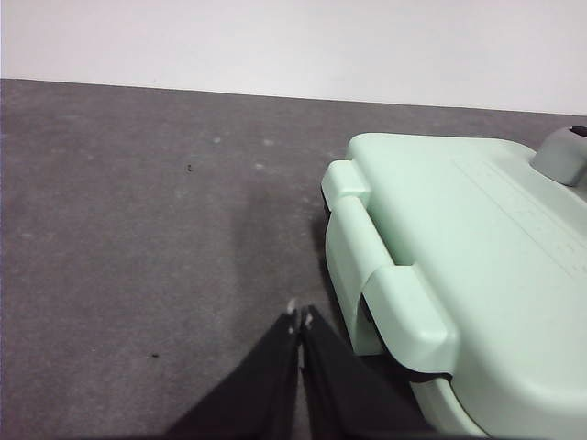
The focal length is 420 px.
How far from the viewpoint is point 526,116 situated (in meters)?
0.76

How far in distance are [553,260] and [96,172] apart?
39.6 centimetres

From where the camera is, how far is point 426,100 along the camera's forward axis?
0.75 m

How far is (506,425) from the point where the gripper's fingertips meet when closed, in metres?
0.10

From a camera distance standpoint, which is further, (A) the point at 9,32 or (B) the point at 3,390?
(A) the point at 9,32

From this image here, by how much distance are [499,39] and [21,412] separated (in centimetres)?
80.4

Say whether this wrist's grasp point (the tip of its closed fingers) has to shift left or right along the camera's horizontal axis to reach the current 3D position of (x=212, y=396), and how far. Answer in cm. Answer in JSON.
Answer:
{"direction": "left", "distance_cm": 1.7}

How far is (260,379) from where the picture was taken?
81 millimetres

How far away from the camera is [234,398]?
7.5 cm

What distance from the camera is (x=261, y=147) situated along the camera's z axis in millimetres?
517

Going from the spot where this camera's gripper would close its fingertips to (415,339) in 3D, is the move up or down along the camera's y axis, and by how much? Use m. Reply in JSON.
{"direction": "down", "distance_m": 0.022}

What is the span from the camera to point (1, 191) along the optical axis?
1.221ft

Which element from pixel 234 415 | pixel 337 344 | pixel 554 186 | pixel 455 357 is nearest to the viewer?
pixel 234 415

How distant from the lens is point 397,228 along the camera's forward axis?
24.1 cm

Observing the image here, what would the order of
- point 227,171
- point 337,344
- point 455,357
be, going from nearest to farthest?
1. point 337,344
2. point 455,357
3. point 227,171

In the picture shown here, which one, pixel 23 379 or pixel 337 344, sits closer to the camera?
pixel 337 344

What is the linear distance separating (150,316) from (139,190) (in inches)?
6.57

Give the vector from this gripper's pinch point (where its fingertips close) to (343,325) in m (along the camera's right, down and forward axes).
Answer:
(0.028, 0.042, 0.161)

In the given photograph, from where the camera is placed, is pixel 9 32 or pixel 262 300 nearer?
pixel 262 300

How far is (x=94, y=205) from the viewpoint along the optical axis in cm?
36.9

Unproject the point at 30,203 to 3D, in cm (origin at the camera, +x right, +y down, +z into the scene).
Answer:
(-23.3, -1.5, 36.3)

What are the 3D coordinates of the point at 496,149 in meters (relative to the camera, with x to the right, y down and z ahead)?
(0.161, -0.058, 0.343)

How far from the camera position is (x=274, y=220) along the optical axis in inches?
15.08

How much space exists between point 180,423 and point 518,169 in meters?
0.31

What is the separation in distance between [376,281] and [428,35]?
61.3 cm

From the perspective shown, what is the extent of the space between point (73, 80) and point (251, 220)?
455 mm

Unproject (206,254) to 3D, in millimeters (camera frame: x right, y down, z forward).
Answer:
(-75, 27, 333)
